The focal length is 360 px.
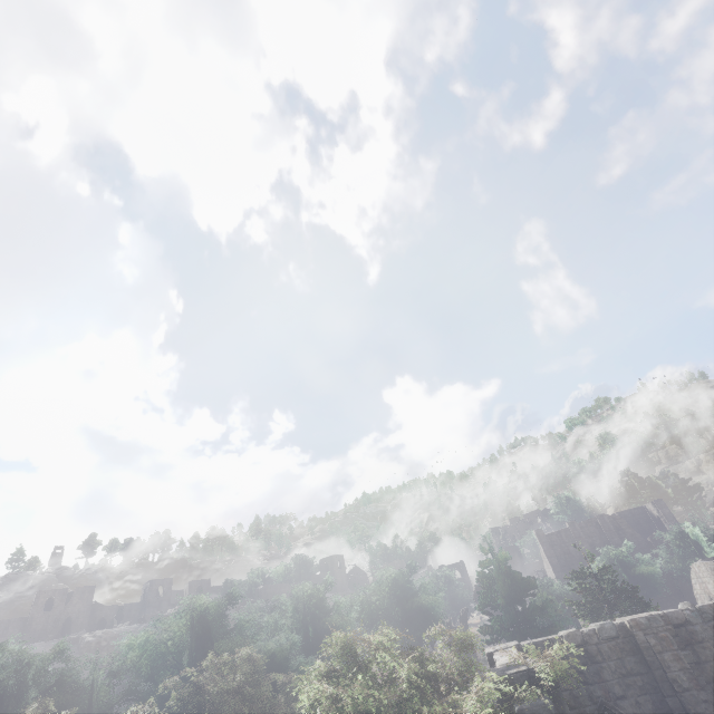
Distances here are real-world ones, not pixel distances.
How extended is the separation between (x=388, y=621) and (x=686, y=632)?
3540 centimetres

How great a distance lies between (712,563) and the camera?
3228cm

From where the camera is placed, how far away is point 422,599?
134 ft

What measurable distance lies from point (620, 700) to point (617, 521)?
5350cm

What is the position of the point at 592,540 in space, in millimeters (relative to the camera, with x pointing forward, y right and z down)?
(53281, 35216, 27390)

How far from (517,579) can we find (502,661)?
19362mm

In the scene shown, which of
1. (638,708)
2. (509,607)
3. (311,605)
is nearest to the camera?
(638,708)

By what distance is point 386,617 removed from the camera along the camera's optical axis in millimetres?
40219

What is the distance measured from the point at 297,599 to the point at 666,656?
37575 millimetres

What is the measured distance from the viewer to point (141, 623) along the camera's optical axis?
79.6 m

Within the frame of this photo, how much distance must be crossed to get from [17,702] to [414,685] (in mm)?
30896

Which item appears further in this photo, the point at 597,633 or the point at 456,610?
the point at 456,610

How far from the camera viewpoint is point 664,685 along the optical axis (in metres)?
11.3

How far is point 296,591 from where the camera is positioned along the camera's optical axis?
1533 inches

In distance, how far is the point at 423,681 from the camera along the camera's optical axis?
9.06 meters

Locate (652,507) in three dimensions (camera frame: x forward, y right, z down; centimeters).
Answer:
(5838, 4825, 2454)

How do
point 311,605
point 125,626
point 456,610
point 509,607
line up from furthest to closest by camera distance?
point 125,626 → point 456,610 → point 311,605 → point 509,607

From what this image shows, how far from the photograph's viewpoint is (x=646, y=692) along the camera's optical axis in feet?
37.8

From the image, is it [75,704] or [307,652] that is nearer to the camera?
[75,704]

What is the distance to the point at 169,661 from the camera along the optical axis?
29.0 metres

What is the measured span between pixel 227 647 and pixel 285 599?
7324 millimetres

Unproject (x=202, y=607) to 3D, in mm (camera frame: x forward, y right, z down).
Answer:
(31594, -13674, 22165)

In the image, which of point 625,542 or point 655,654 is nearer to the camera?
point 655,654
